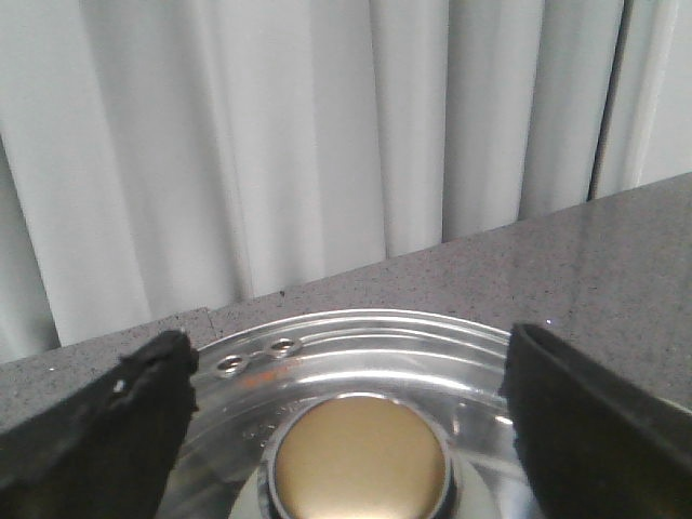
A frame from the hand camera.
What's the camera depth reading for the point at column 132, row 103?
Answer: 41.6 centimetres
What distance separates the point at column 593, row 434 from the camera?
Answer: 7.9 centimetres
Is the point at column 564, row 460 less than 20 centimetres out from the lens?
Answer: Yes
